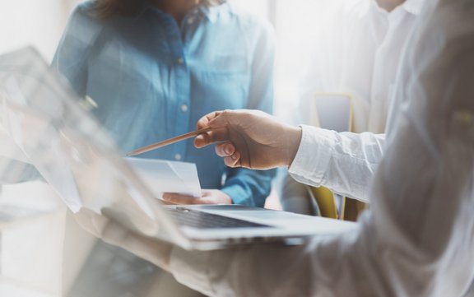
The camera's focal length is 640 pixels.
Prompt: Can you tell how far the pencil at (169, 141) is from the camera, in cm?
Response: Close to 101.3 centimeters.

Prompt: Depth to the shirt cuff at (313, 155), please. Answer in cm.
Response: Its depth is about 98.7 centimeters.

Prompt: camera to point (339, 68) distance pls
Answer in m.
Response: About 1.507 meters from the camera.

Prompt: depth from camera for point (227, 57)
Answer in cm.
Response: Roughly 134.3 centimeters.

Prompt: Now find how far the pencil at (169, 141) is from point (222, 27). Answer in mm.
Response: 441 millimeters or so.

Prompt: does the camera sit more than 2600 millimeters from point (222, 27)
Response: no

